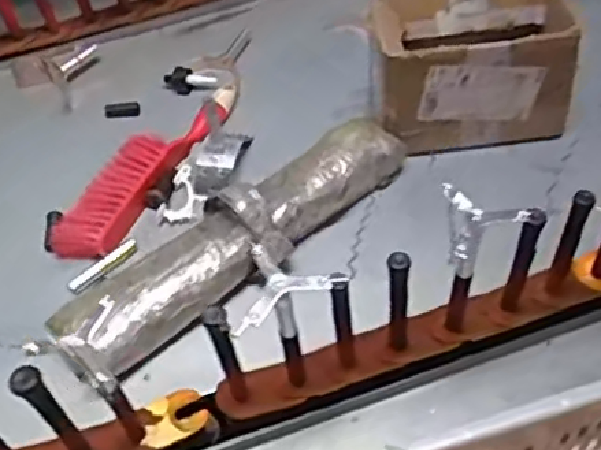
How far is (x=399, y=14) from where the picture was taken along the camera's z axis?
844 millimetres

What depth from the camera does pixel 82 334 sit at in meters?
0.57

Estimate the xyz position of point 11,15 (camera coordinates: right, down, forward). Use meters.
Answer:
(-0.373, -0.270, 1.011)

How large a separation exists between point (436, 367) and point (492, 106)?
0.28 meters

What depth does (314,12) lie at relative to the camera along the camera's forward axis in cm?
101.3

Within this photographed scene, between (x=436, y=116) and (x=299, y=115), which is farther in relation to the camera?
(x=299, y=115)

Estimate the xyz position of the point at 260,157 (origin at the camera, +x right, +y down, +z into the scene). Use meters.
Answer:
(-0.056, -0.095, 1.116)

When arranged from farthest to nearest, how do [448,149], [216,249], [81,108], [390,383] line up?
[81,108] > [448,149] > [216,249] > [390,383]

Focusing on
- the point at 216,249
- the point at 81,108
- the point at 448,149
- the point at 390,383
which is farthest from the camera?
the point at 81,108

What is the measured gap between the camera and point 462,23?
2.788ft

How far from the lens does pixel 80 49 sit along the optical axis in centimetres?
104.6

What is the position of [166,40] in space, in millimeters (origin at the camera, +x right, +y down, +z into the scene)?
(-178, -245, 1040)

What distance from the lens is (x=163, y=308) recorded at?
0.76m

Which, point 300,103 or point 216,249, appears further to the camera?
point 300,103

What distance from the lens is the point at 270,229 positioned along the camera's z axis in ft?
2.58

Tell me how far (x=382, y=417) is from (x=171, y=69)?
53.0 cm

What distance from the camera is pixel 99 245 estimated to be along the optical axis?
2.750 ft

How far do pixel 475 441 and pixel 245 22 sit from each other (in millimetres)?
627

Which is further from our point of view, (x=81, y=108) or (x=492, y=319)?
(x=81, y=108)

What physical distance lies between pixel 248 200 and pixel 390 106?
187mm

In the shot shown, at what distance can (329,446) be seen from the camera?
2.317ft

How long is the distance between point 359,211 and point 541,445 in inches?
12.42

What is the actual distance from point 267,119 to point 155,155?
232mm
